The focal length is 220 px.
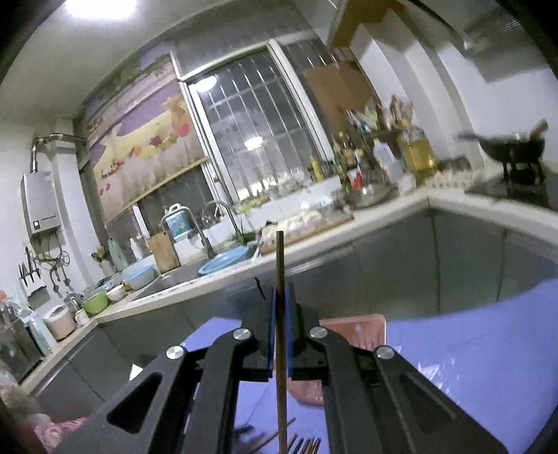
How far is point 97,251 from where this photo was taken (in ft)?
4.346

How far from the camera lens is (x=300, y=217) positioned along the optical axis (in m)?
0.932

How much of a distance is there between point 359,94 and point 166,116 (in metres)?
1.350

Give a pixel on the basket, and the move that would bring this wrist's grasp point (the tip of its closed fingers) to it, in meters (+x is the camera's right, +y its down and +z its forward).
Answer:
[356, 328], offset (0.114, 0.100, 0.166)

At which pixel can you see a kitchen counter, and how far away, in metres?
[314, 251], 0.755 metres

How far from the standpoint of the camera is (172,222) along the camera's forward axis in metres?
1.293

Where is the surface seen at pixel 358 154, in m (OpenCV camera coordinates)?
(0.434, -0.474, 1.088)

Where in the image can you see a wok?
(513,147)

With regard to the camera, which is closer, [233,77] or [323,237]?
[323,237]

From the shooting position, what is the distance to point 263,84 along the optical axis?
1299 millimetres

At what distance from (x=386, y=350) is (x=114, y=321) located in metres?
1.406

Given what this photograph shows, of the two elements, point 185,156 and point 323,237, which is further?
point 185,156

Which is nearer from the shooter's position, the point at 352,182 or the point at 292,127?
the point at 352,182

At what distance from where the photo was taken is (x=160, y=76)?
110.3cm

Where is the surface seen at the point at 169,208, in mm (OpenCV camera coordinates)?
(-799, -219, 1378)

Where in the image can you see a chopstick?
[280, 265]

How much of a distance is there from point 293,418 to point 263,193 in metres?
1.243

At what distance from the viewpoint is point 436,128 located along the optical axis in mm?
827

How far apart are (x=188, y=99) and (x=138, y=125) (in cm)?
43.9

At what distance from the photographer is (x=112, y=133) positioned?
117.8 centimetres

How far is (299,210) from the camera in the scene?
117.3 centimetres
